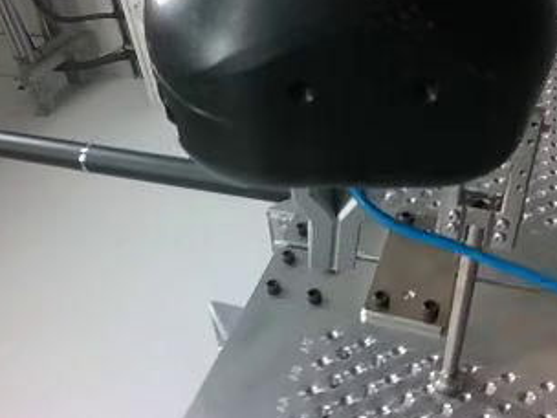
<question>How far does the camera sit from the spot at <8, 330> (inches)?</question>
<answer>51.7 in.</answer>
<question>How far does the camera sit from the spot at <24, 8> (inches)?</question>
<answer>81.2 in.</answer>
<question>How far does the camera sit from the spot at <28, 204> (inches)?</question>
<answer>66.3 in.</answer>
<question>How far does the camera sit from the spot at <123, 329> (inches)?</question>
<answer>50.4 in.</answer>
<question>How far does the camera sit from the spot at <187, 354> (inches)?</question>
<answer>47.6 in.</answer>
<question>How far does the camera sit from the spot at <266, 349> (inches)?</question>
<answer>13.2 in.</answer>
